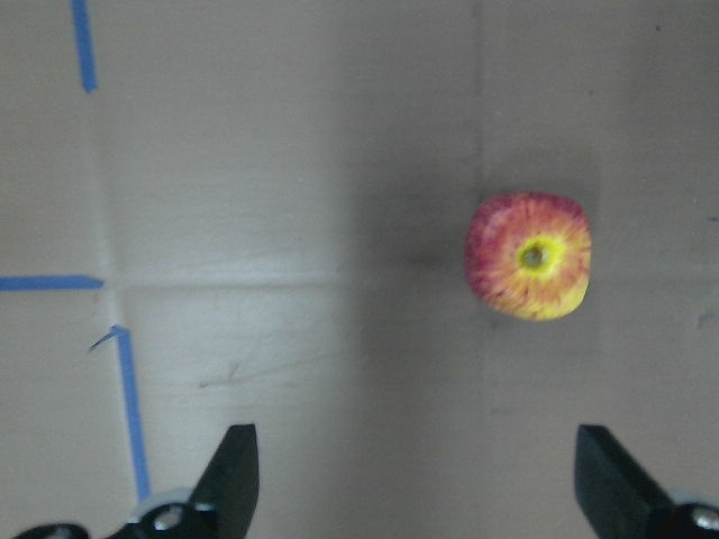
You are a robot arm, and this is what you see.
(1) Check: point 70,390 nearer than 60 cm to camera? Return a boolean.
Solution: True
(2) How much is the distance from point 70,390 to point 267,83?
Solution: 24.1 cm.
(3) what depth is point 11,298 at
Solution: 34.1 cm.
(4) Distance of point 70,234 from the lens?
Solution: 32.9 cm.
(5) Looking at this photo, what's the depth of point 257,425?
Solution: 34.7 cm.
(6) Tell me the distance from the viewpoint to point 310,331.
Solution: 33.2 cm.
